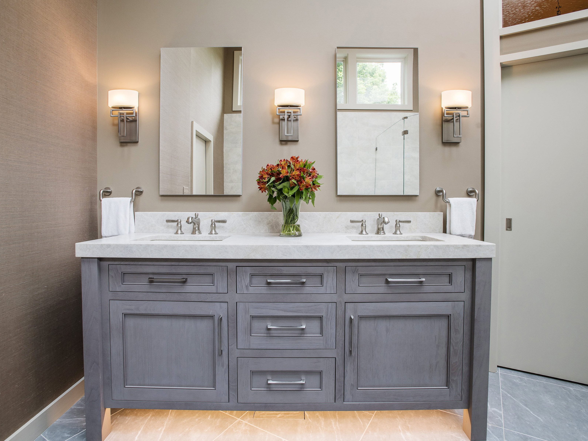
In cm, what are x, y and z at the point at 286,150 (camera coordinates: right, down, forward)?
(-5, -44, 182)

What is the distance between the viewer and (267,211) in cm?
184

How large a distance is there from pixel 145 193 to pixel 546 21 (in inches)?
101

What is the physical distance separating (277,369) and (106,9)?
7.62 feet

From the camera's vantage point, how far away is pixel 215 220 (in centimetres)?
178

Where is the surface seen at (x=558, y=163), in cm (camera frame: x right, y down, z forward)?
(158, -34, 177)

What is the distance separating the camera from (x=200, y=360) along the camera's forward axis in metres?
1.30

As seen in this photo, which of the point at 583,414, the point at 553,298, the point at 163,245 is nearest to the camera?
the point at 163,245

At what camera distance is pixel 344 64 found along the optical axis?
1.81 meters

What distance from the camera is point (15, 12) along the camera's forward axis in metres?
1.29

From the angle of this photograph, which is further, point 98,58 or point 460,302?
point 98,58

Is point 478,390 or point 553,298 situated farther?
point 553,298

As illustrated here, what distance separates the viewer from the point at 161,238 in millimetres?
1678

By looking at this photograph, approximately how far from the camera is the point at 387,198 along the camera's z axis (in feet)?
6.06

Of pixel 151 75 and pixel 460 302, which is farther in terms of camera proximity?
pixel 151 75

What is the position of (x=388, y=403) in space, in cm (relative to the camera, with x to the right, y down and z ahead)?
(43, 82, 132)

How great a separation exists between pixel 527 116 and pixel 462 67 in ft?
1.62

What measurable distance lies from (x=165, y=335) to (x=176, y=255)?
14.7 inches

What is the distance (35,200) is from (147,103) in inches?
33.2

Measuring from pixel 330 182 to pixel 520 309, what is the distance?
56.9 inches

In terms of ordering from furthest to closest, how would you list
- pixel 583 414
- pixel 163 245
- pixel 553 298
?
pixel 553 298
pixel 583 414
pixel 163 245

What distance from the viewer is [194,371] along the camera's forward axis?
1304 mm

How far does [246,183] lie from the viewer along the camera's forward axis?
72.3 inches
